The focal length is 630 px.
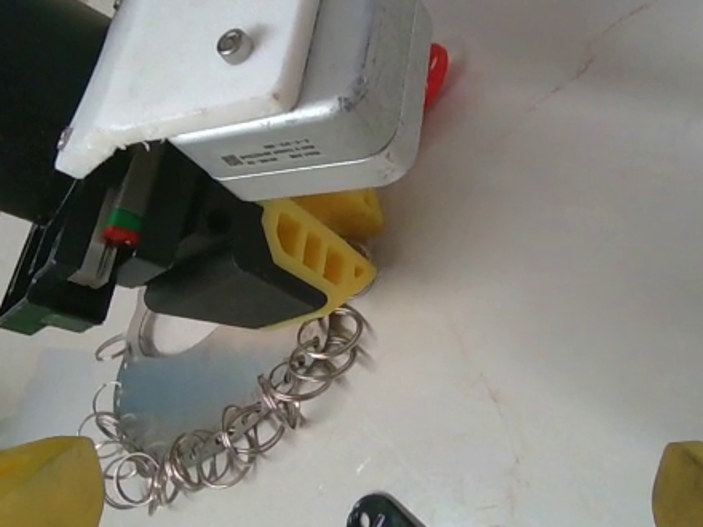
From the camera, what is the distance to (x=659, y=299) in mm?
148

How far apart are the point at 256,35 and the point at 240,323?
11.5cm

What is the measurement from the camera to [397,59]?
0.108 metres

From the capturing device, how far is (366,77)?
0.098 m

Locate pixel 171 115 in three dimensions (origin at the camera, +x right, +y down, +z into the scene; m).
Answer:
(-0.030, -0.025, 0.107)

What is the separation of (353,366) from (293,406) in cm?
3.2

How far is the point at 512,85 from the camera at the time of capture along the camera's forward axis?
0.643 ft

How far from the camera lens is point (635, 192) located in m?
0.159

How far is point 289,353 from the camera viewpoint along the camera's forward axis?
0.788 ft

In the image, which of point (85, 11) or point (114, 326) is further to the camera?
point (114, 326)

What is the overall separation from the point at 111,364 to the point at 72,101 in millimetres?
231

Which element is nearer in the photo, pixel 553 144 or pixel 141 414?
pixel 553 144

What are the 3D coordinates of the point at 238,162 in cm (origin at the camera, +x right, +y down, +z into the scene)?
(-2.1, -1.9, 11.7)

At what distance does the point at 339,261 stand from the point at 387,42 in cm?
9.8

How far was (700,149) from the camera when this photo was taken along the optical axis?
0.149 meters

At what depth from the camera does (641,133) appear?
0.529 ft

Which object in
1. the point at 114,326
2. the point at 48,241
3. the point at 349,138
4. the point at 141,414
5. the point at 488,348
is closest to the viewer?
the point at 349,138

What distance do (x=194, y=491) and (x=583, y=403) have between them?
173mm

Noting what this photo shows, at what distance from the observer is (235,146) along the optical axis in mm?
110

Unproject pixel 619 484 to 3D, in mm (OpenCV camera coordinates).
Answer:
(62, 51, 144)

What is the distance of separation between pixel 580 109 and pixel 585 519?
109 millimetres

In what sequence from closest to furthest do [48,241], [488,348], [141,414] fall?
1. [48,241]
2. [488,348]
3. [141,414]
